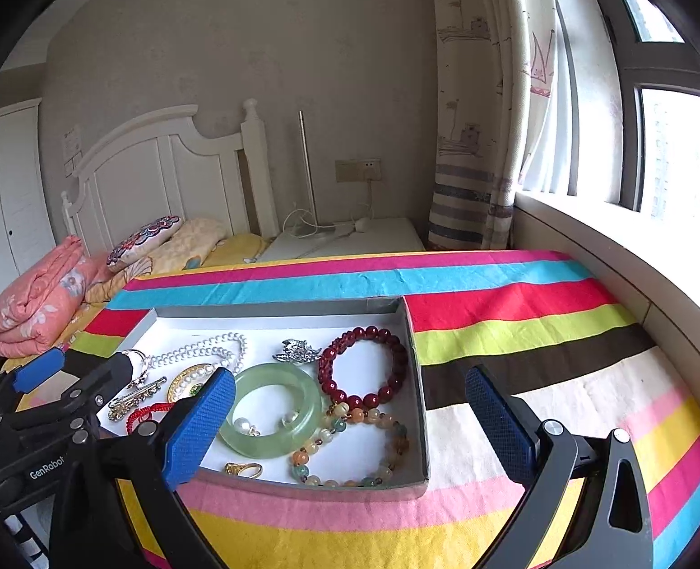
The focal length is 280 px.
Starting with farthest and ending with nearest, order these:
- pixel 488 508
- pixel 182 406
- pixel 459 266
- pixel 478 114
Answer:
1. pixel 478 114
2. pixel 459 266
3. pixel 488 508
4. pixel 182 406

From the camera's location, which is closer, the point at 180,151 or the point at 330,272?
the point at 330,272

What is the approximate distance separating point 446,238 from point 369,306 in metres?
0.598

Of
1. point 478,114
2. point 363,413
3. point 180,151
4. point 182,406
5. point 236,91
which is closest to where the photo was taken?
point 182,406

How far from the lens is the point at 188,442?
2.52 inches

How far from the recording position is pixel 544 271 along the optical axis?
32.6 cm

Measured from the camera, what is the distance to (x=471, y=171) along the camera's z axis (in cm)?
67.3

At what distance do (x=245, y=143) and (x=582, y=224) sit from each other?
42.20 inches

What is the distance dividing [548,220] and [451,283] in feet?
0.965

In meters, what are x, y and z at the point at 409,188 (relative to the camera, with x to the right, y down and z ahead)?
(0.233, -0.380, 1.034)

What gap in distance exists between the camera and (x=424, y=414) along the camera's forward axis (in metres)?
0.139

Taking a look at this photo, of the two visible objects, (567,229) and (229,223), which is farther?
(229,223)

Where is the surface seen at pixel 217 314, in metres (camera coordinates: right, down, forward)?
(-0.141, 0.031, 0.272)

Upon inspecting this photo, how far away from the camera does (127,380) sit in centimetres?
11.1

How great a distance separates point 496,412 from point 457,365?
13.6cm

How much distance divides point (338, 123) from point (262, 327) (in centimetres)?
92.4

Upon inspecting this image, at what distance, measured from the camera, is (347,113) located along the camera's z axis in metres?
0.904

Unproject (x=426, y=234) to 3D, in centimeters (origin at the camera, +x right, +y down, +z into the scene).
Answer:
(30.0, -19.9, 105.8)

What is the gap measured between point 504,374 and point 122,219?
1.654 m

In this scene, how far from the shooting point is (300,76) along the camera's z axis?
2.720ft

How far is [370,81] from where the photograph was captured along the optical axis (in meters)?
0.834

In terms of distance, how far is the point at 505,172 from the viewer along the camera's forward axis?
0.464 m

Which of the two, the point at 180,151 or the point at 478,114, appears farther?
the point at 180,151
